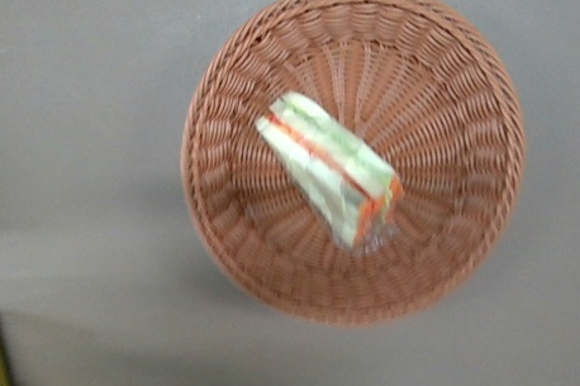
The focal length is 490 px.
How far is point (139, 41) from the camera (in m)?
0.447
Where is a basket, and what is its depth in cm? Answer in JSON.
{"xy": [405, 72], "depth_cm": 43.8}
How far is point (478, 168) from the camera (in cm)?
44.7
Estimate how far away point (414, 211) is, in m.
0.476
